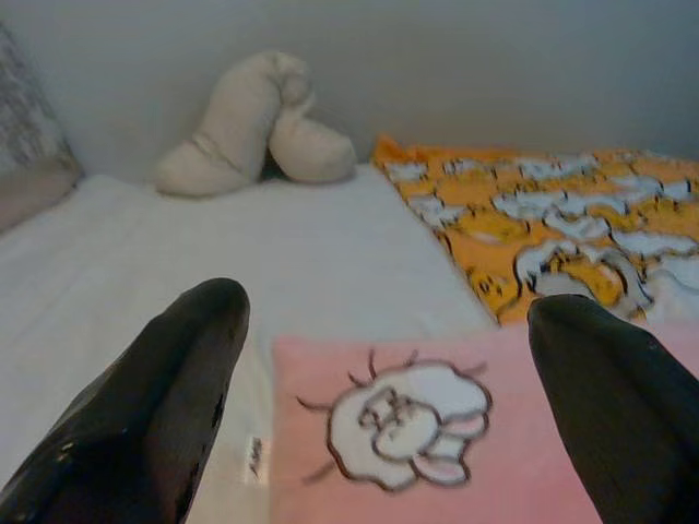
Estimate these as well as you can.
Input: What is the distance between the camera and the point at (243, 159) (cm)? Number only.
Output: 101.4
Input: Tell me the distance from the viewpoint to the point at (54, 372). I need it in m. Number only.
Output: 0.461
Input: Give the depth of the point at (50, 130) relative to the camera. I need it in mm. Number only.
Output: 1077
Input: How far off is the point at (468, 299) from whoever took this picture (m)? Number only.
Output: 0.565
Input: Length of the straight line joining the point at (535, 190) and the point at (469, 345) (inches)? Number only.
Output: 29.5
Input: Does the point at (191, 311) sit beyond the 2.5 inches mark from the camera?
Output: Yes.
